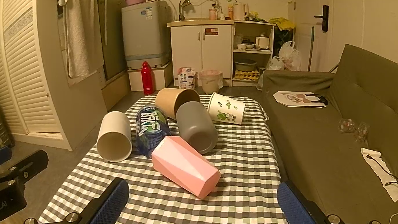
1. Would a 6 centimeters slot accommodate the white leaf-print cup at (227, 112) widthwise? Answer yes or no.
no
